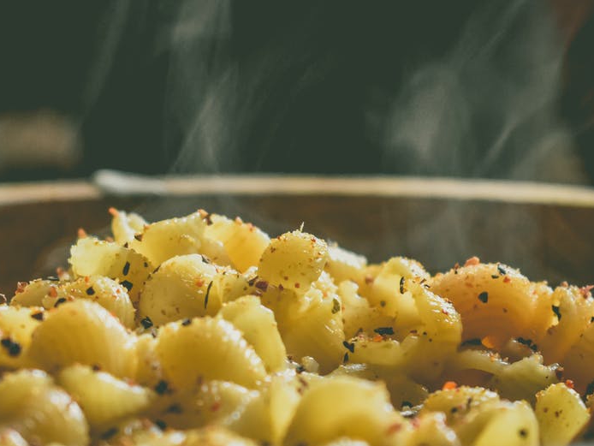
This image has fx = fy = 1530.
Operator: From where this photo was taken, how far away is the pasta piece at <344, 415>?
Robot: 14.8 in
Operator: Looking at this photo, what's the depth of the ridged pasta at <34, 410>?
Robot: 15.0 in
